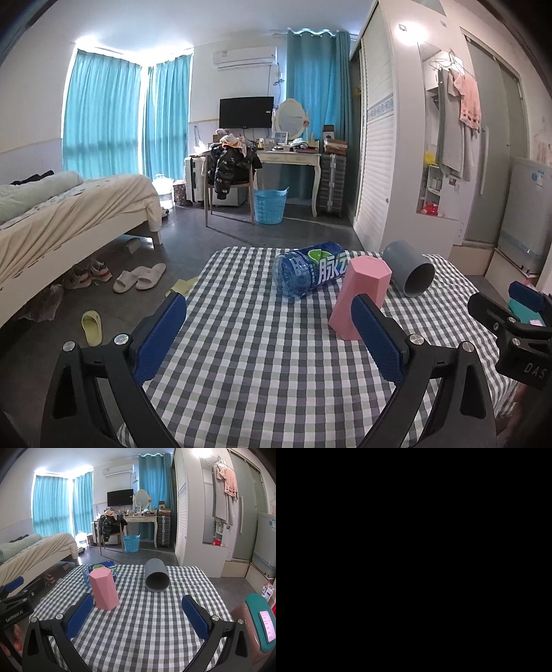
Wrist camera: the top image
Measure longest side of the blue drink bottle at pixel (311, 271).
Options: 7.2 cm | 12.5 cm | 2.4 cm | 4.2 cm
12.5 cm

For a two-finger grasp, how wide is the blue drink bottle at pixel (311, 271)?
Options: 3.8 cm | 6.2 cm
6.2 cm

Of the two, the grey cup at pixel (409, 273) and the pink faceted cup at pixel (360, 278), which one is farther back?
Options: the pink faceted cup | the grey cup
the grey cup

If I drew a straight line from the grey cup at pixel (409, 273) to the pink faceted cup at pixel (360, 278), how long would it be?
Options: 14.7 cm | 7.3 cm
14.7 cm

